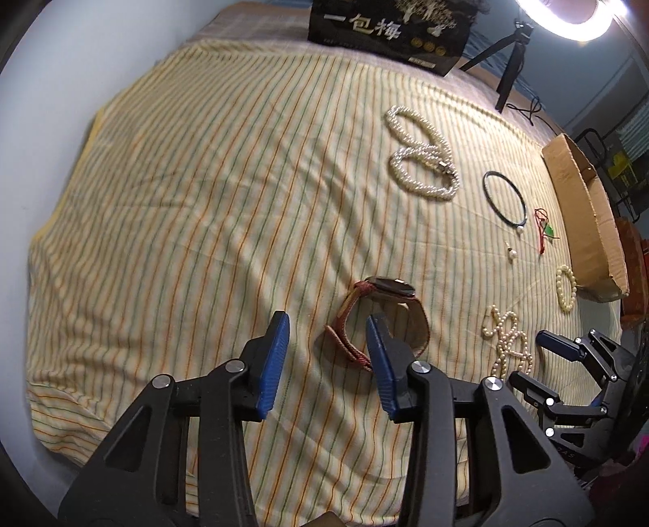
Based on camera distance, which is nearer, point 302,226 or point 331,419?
point 331,419

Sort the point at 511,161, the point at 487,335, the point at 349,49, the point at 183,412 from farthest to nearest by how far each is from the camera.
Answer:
1. the point at 349,49
2. the point at 511,161
3. the point at 487,335
4. the point at 183,412

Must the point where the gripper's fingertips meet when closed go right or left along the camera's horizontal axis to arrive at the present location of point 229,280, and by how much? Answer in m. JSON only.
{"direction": "left", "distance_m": 0.057}

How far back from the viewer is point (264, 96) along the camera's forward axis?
197mm

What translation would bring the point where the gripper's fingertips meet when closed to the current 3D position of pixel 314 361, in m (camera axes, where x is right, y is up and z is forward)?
(-0.006, -0.026, 0.006)

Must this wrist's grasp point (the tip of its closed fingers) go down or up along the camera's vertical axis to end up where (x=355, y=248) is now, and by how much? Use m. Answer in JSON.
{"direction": "up", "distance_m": 0.039}

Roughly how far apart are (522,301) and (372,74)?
0.988 ft

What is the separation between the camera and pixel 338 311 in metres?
0.150

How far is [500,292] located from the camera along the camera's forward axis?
178mm

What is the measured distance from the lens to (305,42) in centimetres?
26.2

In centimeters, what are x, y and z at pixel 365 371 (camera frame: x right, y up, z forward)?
(2.5, -7.1, 14.1)

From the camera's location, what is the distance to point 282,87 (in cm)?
20.5

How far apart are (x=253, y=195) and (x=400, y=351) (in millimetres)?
133

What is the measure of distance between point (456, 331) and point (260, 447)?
0.154m

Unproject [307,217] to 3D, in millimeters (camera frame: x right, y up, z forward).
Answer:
(-12, 26, 165)

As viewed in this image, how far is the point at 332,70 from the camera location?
0.231 metres

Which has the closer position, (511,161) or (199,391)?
(199,391)

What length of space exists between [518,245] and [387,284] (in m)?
0.173

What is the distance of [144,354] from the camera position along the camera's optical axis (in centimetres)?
11.7

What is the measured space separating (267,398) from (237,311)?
75 mm

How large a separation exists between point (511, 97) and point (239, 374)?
2.198ft

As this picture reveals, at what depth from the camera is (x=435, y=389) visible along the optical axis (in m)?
0.063

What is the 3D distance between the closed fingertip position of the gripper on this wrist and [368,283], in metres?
0.033

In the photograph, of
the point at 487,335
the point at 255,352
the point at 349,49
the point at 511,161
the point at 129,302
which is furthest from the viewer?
the point at 349,49

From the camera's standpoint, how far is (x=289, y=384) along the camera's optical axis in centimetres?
12.9

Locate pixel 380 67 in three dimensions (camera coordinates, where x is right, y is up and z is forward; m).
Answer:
(0.076, 0.257, 0.264)

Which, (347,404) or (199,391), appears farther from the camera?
(347,404)
